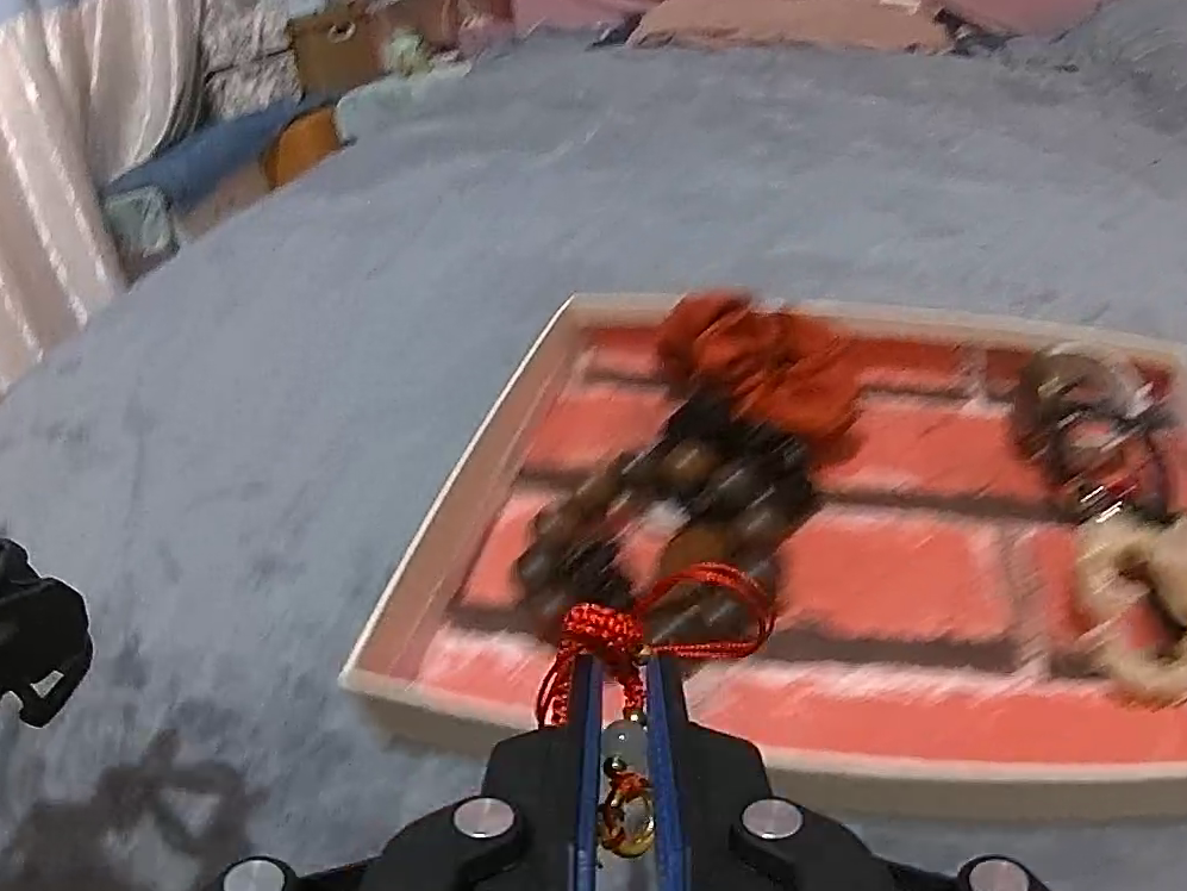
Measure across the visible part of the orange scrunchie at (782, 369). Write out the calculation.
True size ≈ 8.8 cm
Opposite edges: (673, 310), (855, 407)
Size in the image = sqrt((855 - 673)^2 + (407 - 310)^2) = 206 px
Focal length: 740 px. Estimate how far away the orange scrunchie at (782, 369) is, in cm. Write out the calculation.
Distance from the camera = focal length * true size / size in the image = 740 * 8.8 / 206 = 31.6 cm
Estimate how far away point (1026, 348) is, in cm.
32.0
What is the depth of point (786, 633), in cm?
23.8
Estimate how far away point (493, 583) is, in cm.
27.0
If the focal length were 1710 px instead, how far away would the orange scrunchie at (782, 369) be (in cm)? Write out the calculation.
Distance from the camera = focal length * true size / size in the image = 1710 * 8.8 / 206 = 73.0 cm
